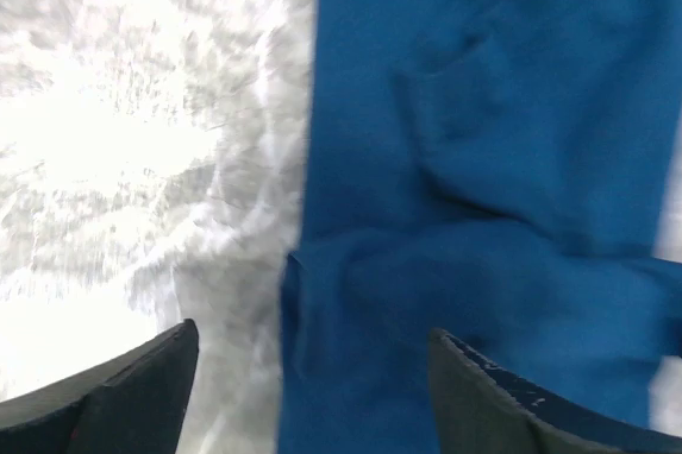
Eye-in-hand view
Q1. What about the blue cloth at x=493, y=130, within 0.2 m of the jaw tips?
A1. Yes

